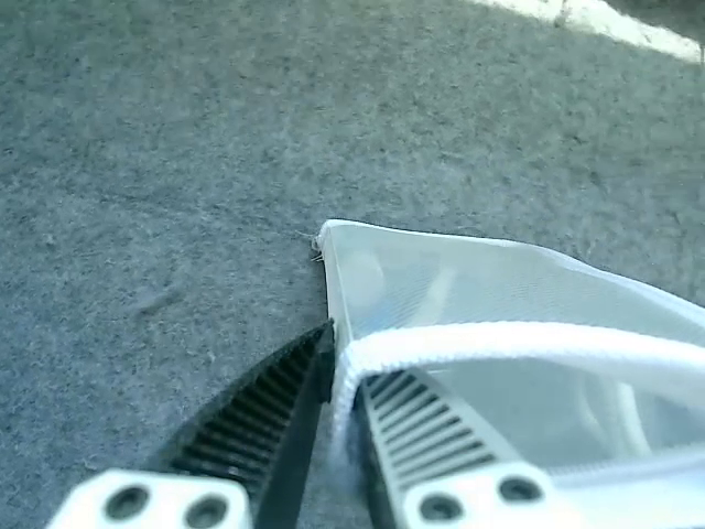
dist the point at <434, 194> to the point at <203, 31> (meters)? 0.181
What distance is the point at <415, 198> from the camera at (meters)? 0.310
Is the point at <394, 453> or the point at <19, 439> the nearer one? point at <394, 453>
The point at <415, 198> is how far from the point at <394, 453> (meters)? 0.235
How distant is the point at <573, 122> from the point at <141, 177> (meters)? 0.274
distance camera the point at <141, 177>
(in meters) 0.305
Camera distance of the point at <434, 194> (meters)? 0.311
